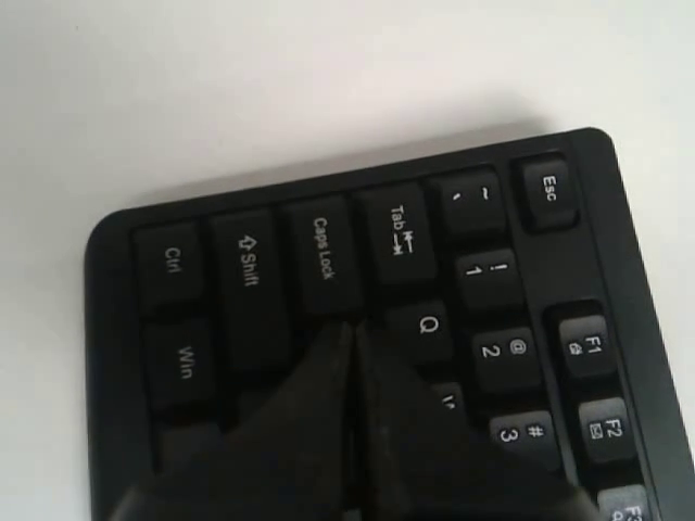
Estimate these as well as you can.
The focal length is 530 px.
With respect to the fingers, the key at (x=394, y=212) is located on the right.
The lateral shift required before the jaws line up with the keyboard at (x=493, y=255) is 3.4 cm to the right.
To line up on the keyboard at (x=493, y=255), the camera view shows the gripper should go up.
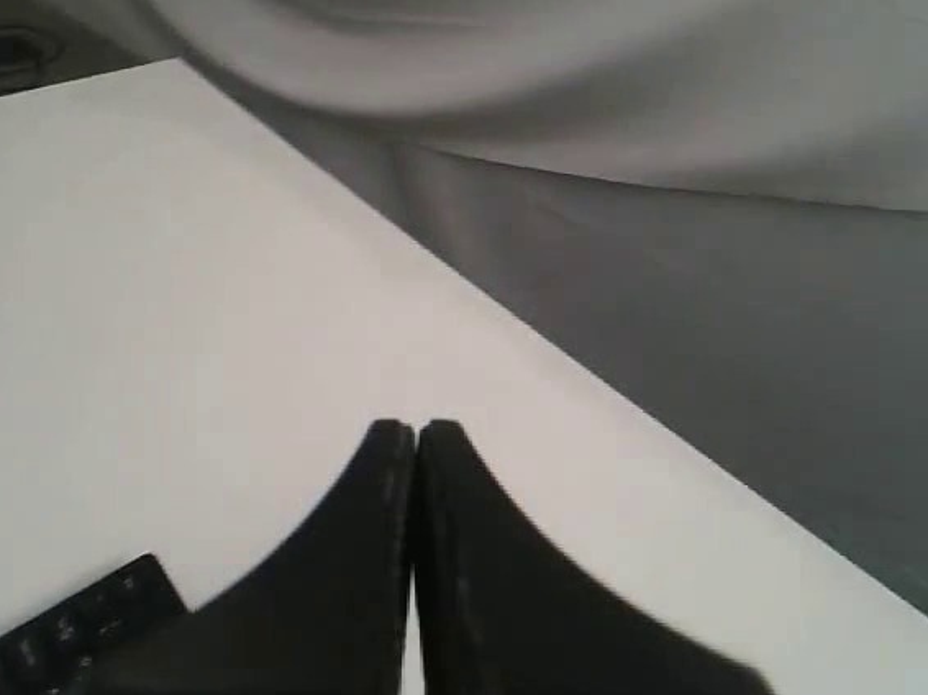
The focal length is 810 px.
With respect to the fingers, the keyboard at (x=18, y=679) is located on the left.
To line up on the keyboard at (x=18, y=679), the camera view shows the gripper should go down.
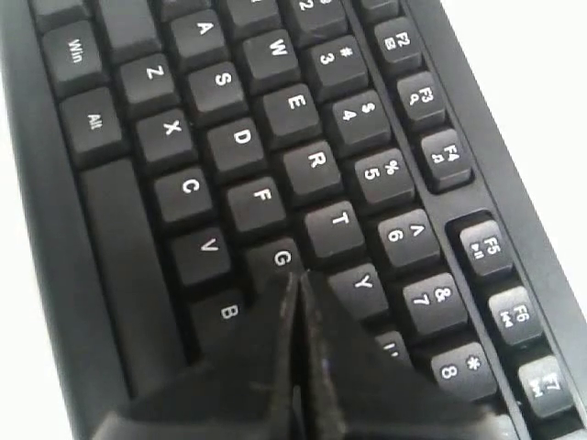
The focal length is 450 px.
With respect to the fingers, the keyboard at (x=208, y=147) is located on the left.
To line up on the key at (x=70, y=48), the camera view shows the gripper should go up.
